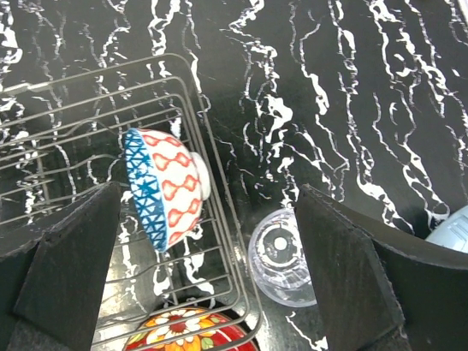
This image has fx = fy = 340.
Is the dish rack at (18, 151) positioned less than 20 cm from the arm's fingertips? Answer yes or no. No.
